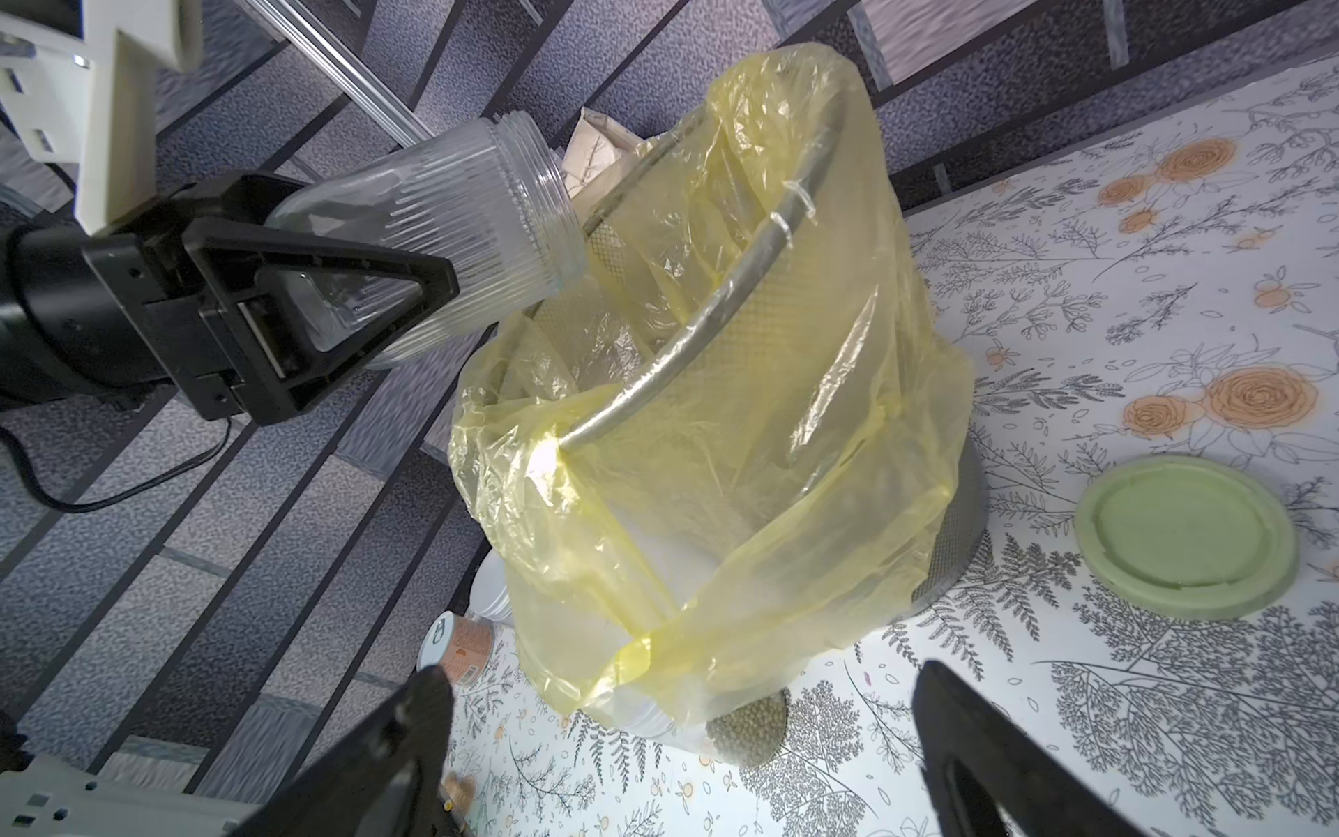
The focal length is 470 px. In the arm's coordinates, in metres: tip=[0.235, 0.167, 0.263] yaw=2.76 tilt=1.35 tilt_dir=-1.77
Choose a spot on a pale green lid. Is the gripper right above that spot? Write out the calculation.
Pale green lid: pixel (1189, 547)
Where the gripper would land: below the picture
Error right in the picture ~ 0.136 m
Error up in the picture ~ 0.102 m
Picture right, in the arm's axes = (cos(yaw), sin(yaw)) = (cos(2.76), sin(2.76)) = (-0.928, 0.372)
Picture up, in the arm's axes = (-sin(yaw), cos(yaw)) = (-0.372, -0.928)
Move = error right * picture right + error up * picture up = 0.136 * (-0.928, 0.372) + 0.102 * (-0.372, -0.928) = (-0.164, -0.044) m
New position = tip + move = (0.235, 0.167) + (-0.164, -0.044) = (0.071, 0.123) m
Length of the move = sqrt((-0.164)**2 + (-0.044)**2) = 0.170 m
Lined up (within 0.02 m)? 0.170 >= 0.02, so no
